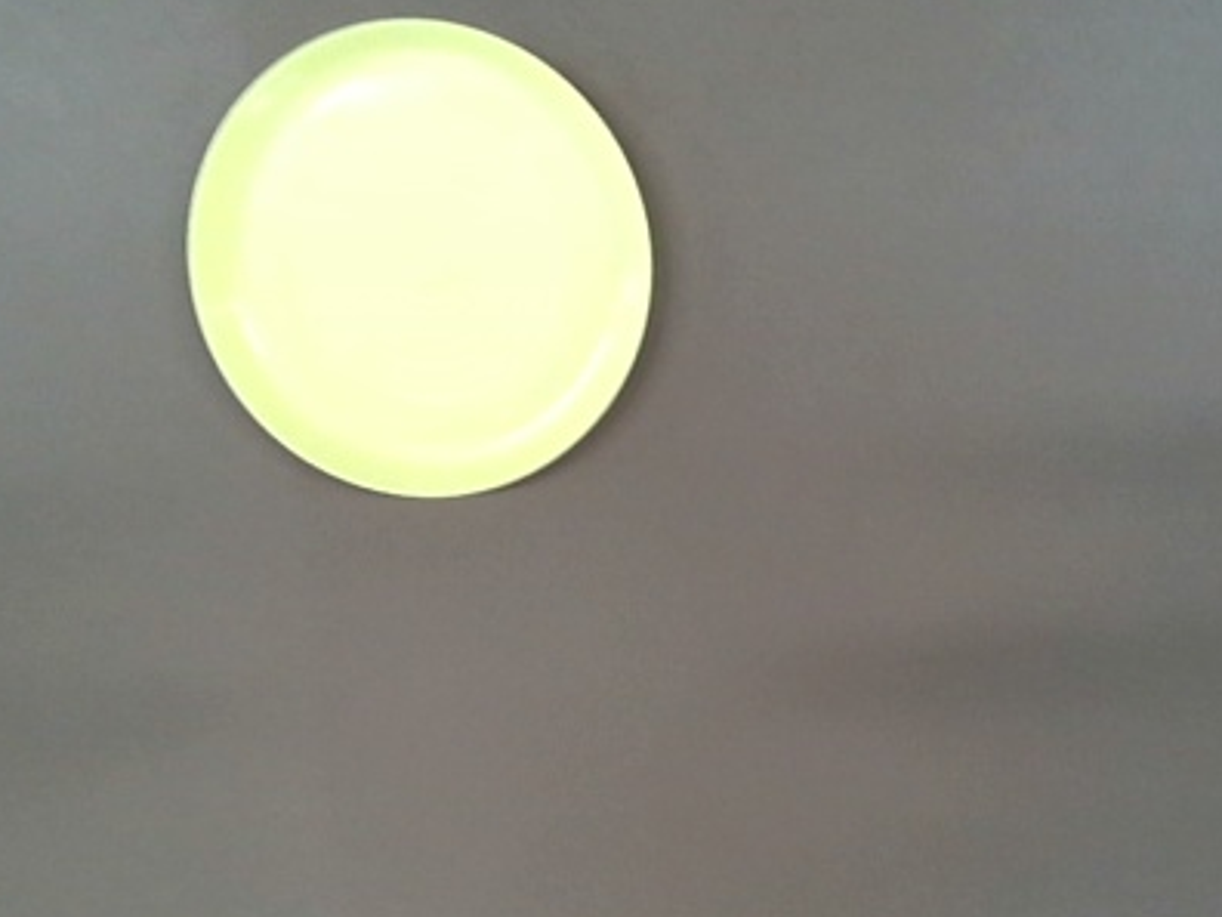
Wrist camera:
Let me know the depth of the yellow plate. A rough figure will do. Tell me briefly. From the viewpoint of this photo, the yellow plate is 489 millimetres away.
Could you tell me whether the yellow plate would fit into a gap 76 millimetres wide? Nope.
